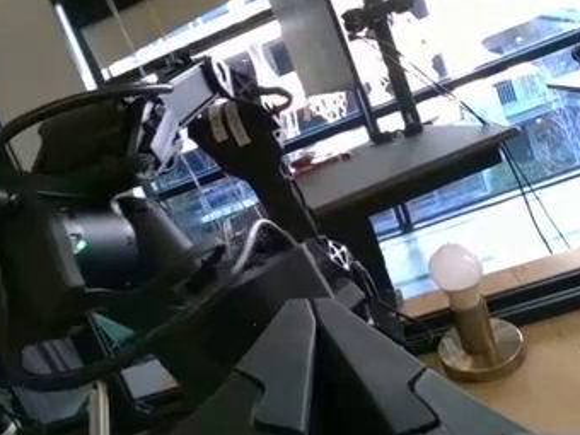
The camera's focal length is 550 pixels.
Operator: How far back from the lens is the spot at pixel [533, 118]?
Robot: It's about 347.5 cm away.
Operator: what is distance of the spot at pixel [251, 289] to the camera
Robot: Around 25.2 cm.
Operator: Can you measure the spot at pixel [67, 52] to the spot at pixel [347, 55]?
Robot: ~298.3 cm
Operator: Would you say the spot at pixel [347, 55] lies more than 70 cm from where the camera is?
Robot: yep
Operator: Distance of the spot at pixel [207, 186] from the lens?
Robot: The camera is 384.2 cm from the spot at pixel [207, 186].
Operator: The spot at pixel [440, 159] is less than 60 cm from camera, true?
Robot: nope
